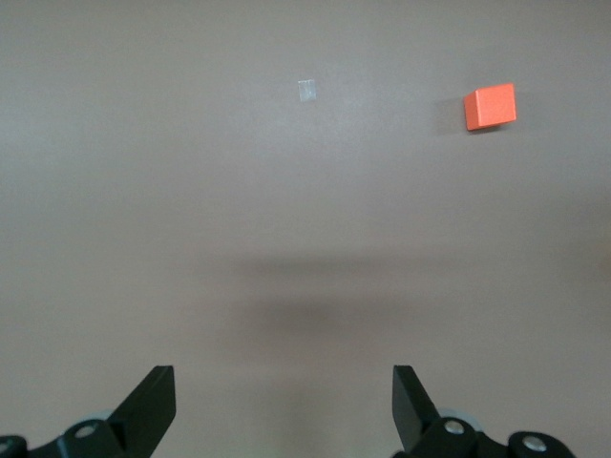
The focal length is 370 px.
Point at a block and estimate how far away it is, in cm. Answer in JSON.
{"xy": [489, 105], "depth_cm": 49.5}
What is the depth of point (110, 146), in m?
0.58
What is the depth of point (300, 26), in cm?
53.1
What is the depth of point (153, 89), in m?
0.56
